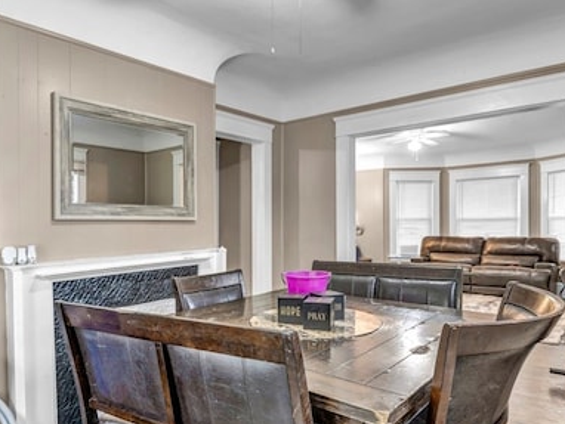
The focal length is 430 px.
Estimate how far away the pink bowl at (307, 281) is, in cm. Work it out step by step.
Edge pixels: (283, 282), (329, 282)
Physical size ≈ 21.3 cm
Apparent size = 329 - 283 = 46 px
Distance from the camera = focal length × physical size / apparent size = 430 × 21.3 / 46 = 199.1 cm
